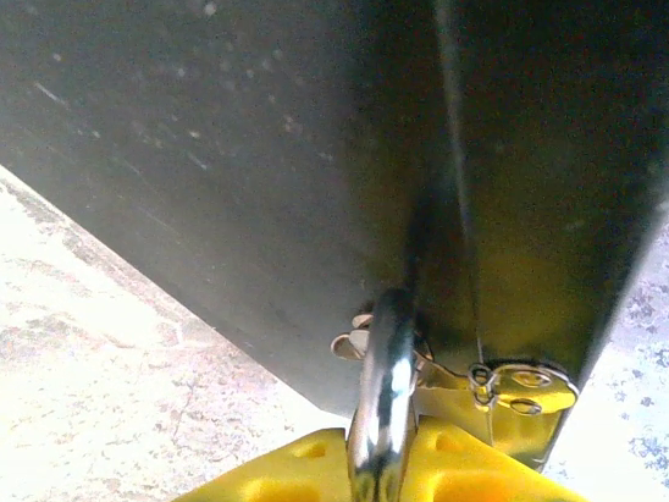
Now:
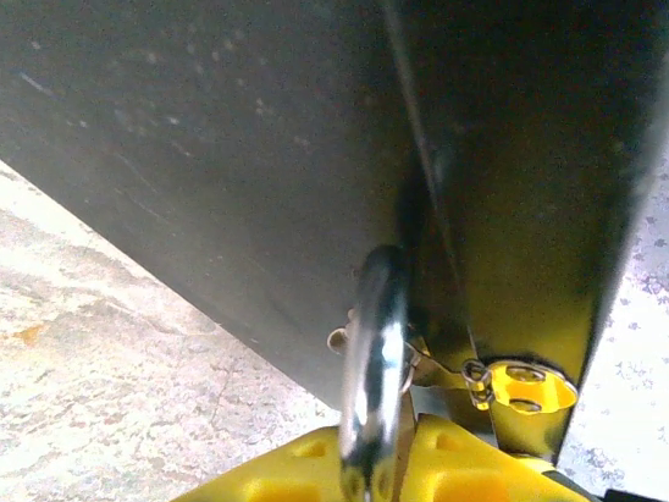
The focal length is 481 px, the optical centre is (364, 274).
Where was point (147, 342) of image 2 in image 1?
[102, 358]
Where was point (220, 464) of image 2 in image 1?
[181, 483]
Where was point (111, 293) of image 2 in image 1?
[63, 307]
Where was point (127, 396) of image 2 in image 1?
[79, 414]
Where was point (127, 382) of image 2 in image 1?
[80, 400]
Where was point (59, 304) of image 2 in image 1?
[3, 319]
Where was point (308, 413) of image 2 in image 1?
[276, 428]
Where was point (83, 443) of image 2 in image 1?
[29, 466]
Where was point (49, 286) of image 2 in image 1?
out of view
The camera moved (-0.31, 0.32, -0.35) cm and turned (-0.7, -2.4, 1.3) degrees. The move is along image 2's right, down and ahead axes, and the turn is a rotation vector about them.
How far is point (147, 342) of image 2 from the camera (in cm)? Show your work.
Same point in image 1: (102, 358)
Lens distortion: small
With the camera's turn undone = (102, 358) rotated by (0.7, 2.4, -1.3) degrees = (130, 356)
Shift in x = 130 − 147 = -17 px
Pixels from centre = 130 − 364 = -234 px
Depth = (focal length × move right − pixels from centre × move ahead) / shift = (481 × (-0.31) − (-234) × (-0.35)) / (-17) = (-149.11 − 81.9) / (-17) = -231.01 / (-17) = 13.6 cm
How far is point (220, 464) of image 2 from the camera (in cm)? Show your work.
Same point in image 1: (181, 483)
Lens distortion: small
With the camera's turn undone = (181, 483) rotated by (0.7, 2.4, -1.3) degrees = (209, 477)
Shift in y = 477 − 464 = 13 px
Pixels from centre = 477 − 274 = 203 px
Depth = (focal length × move down − pixels from centre × move ahead) / shift = (481 × 0.32 − 203 × (-0.35)) / 13 = (153.92 − (-71.05)) / 13 = 224.97 / 13 = 17.3 cm
